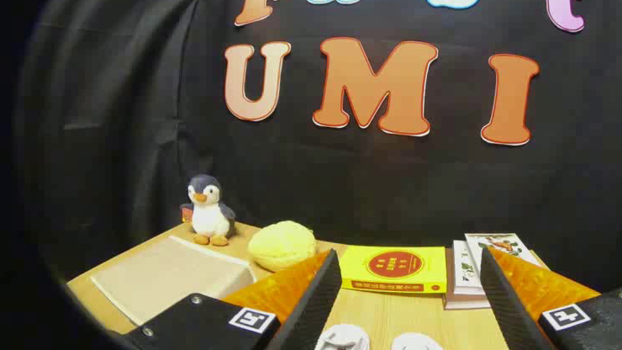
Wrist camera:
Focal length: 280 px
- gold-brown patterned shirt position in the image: Gold-brown patterned shirt not visible.
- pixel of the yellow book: (394, 268)
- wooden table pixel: (384, 331)
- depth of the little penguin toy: 30.4 inches.
